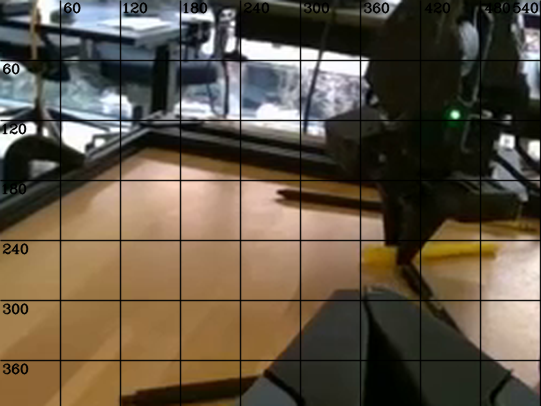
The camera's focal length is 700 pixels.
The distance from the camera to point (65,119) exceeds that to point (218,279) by 2950 millimetres.
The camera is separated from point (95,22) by 2214 millimetres.
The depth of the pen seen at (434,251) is 623 millimetres.
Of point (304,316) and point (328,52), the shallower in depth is point (304,316).
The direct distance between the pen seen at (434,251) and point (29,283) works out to 342 millimetres.
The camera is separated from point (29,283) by 502 millimetres.
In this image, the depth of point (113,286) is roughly 512 millimetres.
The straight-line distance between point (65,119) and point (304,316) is 3205 millimetres.
